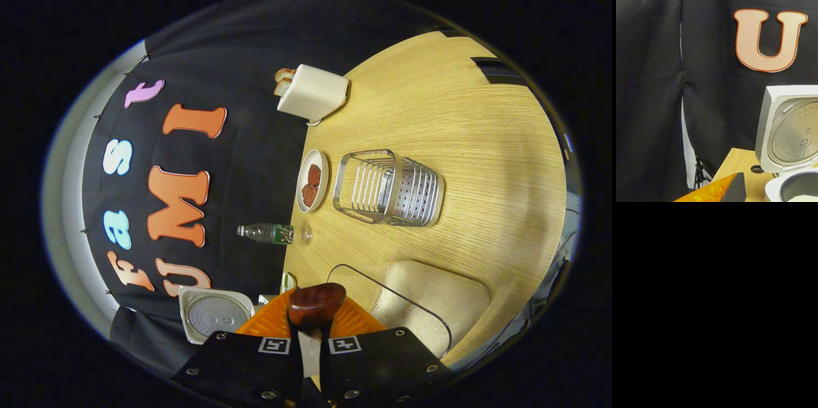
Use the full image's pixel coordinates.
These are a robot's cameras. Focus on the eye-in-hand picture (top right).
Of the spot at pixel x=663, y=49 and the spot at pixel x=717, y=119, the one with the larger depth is the spot at pixel x=717, y=119.
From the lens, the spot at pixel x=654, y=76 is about 0.84 m away.
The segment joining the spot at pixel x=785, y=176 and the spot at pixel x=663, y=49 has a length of 0.75 m.
